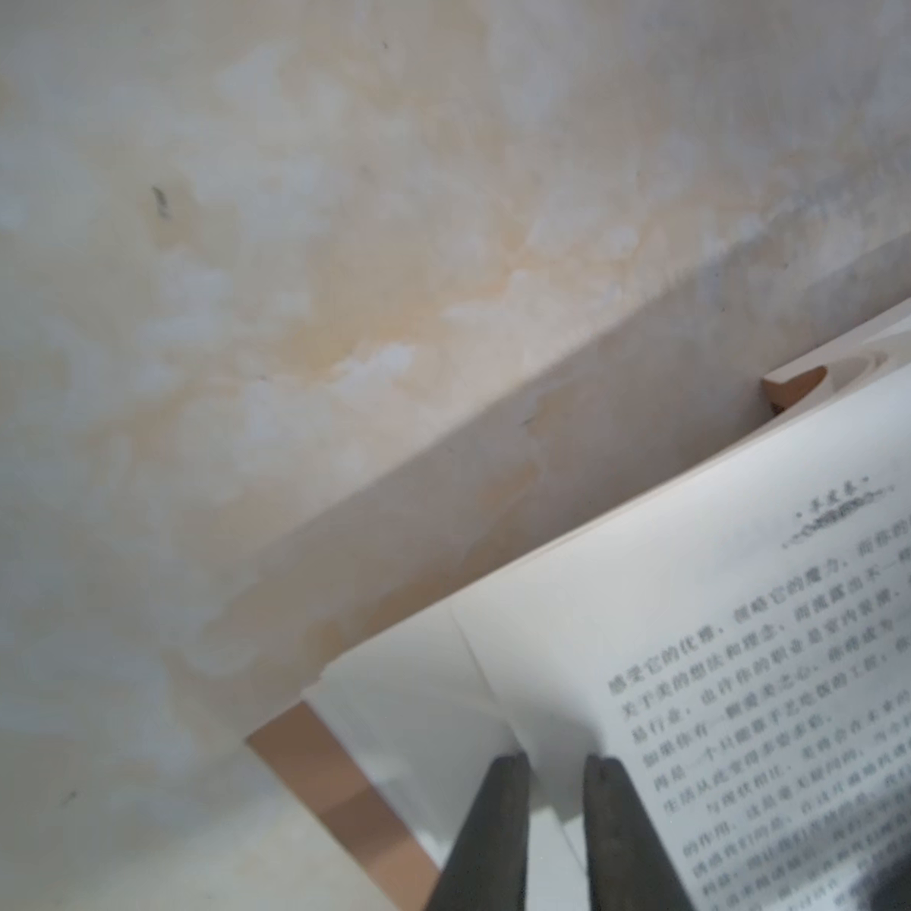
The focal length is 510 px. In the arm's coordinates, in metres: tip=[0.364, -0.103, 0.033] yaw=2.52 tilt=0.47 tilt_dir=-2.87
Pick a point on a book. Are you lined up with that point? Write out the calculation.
Book: at (810, 631)
Going straight down, the gripper lands at: (530, 751)
Offset right in the image ≈ 0.054 m
Offset up in the image ≈ 0.019 m
Image right, in the arm's axes = (cos(yaw), sin(yaw)) = (cos(2.52), sin(2.52)) = (-0.813, 0.582)
Image up, in the arm's axes = (-sin(yaw), cos(yaw)) = (-0.582, -0.813)
Move = offset right · image right + offset up · image up = 0.054 · (-0.813, 0.582) + 0.019 · (-0.582, -0.813) = (-0.055, 0.016) m
Target = tip + move = (0.364, -0.103) + (-0.055, 0.016) = (0.309, -0.087) m
Distance to move = √((-0.055)² + 0.016²) = 0.057 m
Lined up (within 0.02 m)? 0.057 ≥ 0.02, so no
